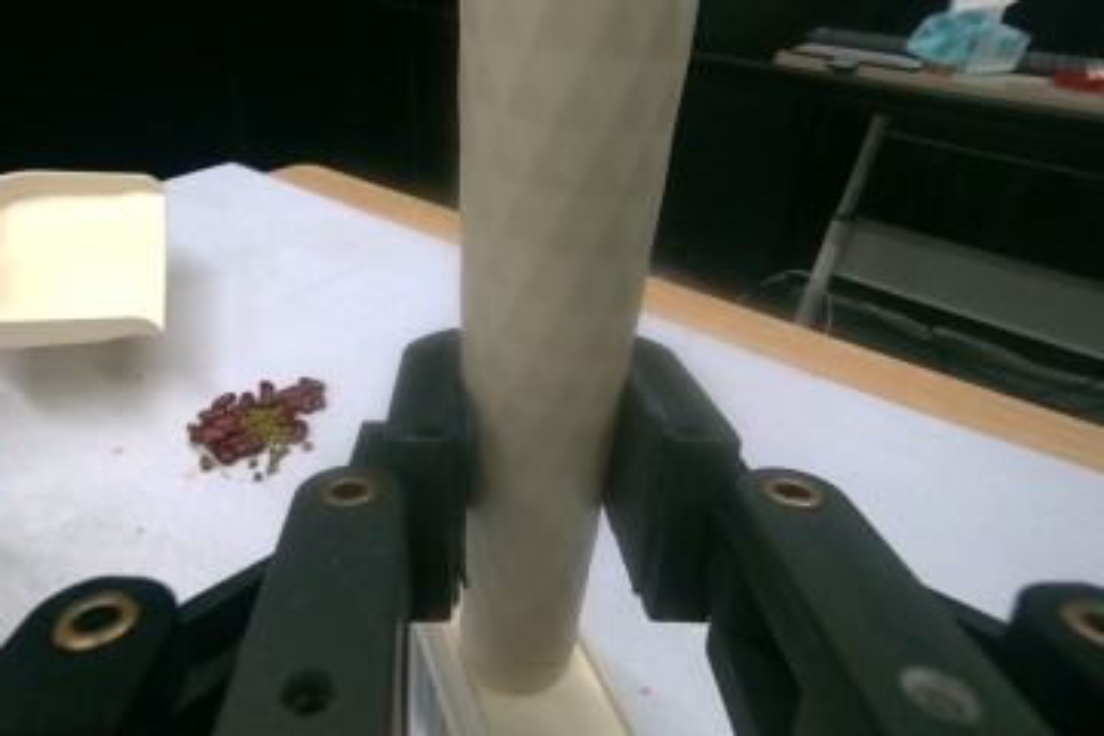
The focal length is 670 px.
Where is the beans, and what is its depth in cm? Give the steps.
Position in the image: (256, 421)
Opposite edges: (188, 432), (304, 423)
Span in the image = √((304 - 188)² + (432 - 423)²) = 116 px
Real span ≈ 5.9 cm
Depth = focal length × real span / span in the image = 670 × 5.9 / 116 = 34.1 cm
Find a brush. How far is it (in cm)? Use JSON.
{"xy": [565, 277], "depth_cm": 7.3}
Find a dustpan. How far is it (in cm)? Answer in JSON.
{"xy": [59, 256], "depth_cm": 39.8}
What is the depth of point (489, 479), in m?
0.092
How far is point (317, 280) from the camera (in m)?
0.494
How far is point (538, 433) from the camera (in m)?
0.085
